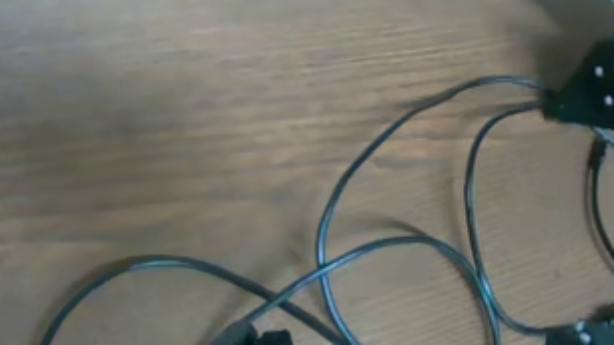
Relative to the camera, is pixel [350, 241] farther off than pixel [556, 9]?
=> No.
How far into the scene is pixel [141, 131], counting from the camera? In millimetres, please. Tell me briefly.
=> Looks like 424 millimeters.
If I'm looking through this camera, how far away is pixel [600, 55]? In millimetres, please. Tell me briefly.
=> About 402 millimeters.
